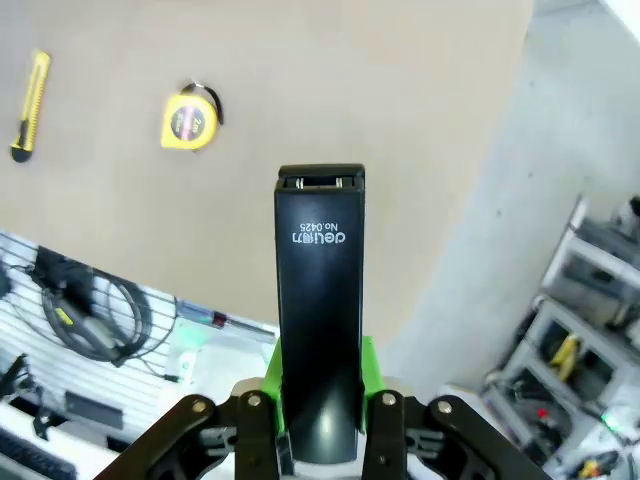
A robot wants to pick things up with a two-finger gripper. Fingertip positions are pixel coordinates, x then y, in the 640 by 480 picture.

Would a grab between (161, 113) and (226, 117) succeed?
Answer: Yes

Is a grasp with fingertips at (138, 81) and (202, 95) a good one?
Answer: No

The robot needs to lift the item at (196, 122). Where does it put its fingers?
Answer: [[159, 118], [226, 126]]

